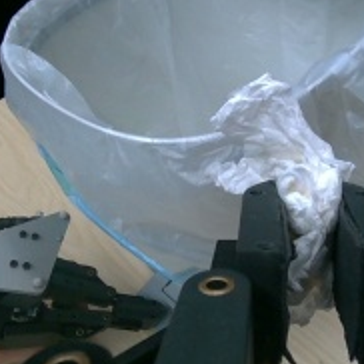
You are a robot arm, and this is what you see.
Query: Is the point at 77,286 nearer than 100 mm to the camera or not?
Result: no
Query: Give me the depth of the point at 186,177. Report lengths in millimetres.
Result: about 179 mm
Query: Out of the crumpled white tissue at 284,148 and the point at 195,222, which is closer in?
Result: the crumpled white tissue at 284,148
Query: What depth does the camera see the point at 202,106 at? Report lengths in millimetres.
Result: about 379 mm
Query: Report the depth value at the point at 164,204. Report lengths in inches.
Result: about 7.7 in
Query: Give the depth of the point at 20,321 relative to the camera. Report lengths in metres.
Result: about 0.324 m
